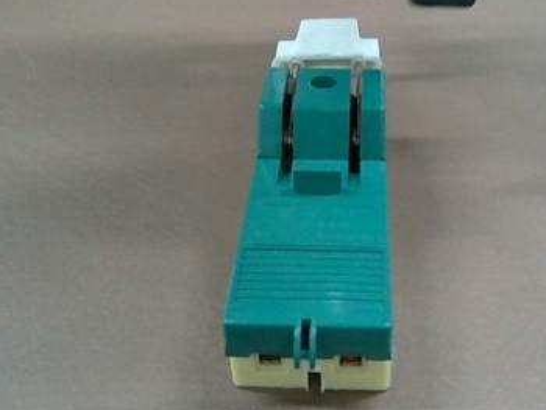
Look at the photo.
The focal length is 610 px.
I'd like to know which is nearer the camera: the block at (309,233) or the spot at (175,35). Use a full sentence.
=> Between the spot at (175,35) and the block at (309,233), the nearer to the camera turns out to be the block at (309,233).
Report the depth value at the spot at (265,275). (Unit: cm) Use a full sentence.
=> From the viewpoint of this photo, the spot at (265,275) is 16.2 centimeters away.
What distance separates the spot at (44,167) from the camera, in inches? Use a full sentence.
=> The camera sees the spot at (44,167) at a depth of 10.2 inches.
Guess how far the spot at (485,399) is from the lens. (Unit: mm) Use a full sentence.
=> The distance between the lens and the spot at (485,399) is 158 millimeters.
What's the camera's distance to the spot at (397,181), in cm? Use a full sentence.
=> The spot at (397,181) has a depth from the camera of 23.6 centimeters.
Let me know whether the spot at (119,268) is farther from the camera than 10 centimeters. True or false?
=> true
